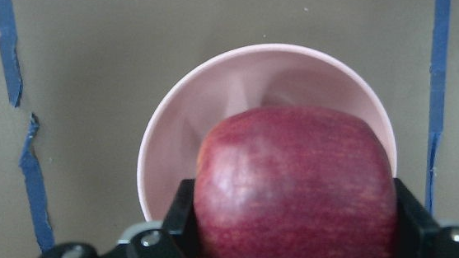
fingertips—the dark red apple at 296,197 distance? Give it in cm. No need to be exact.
5 centimetres
